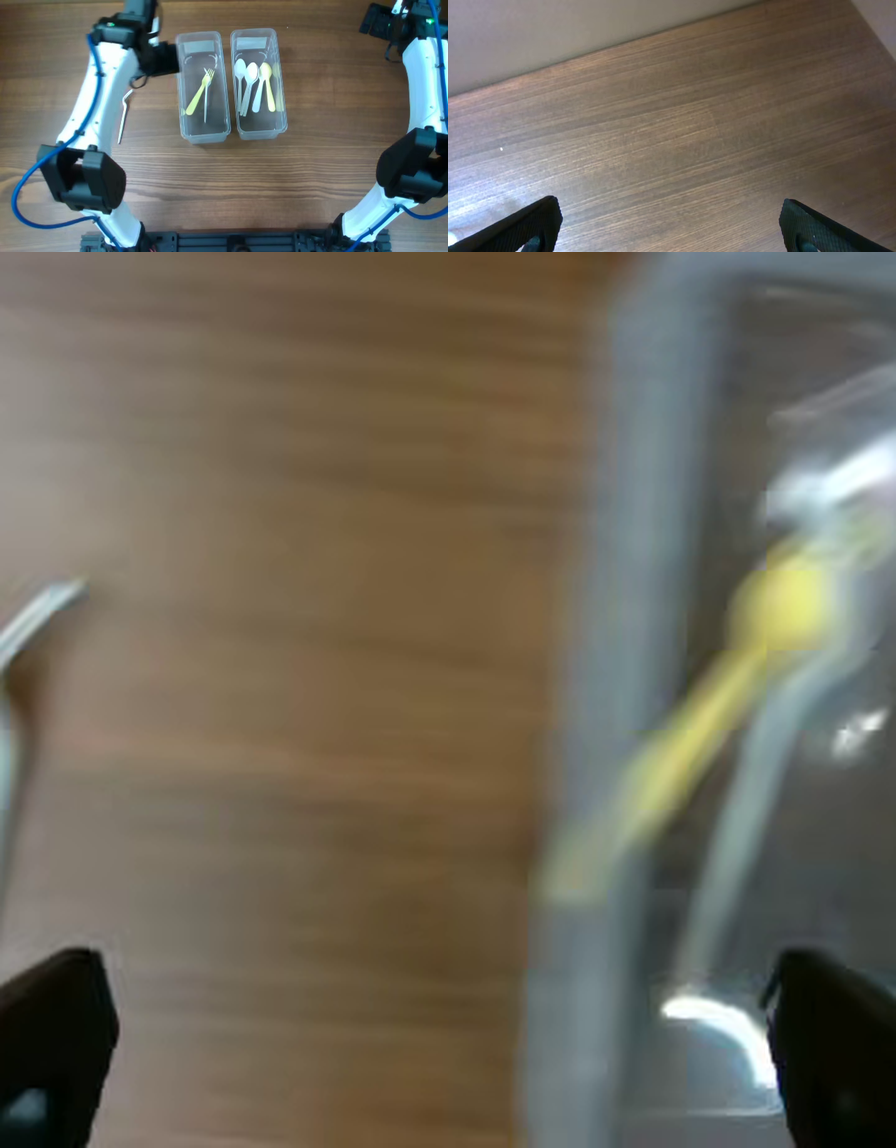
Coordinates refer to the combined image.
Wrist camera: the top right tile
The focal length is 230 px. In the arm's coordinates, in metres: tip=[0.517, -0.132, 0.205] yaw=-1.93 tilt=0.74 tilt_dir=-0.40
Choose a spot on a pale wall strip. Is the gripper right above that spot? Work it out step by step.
Pale wall strip: at (553, 28)
Where the gripper would land: (663, 201)
Gap right in the picture ≈ -0.154 m
Gap up in the picture ≈ 0.221 m
Picture right, in the arm's axes = (cos(yaw), sin(yaw)) = (cos(-1.93), sin(-1.93)) = (-0.352, -0.936)
Picture up, in the arm's axes = (-sin(yaw), cos(yaw)) = (0.936, -0.352)
Move = gap right × picture right + gap up × picture up = -0.154 × (-0.352, -0.936) + 0.221 × (0.936, -0.352) = (0.261, 0.066) m
Goal = tip + move = (0.517, -0.132) + (0.261, 0.066) = (0.778, -0.066) m
Length of the move = √(0.261² + 0.066²) = 0.269 m
Lined up (within 0.02 m)? 0.269 ≥ 0.02, so no
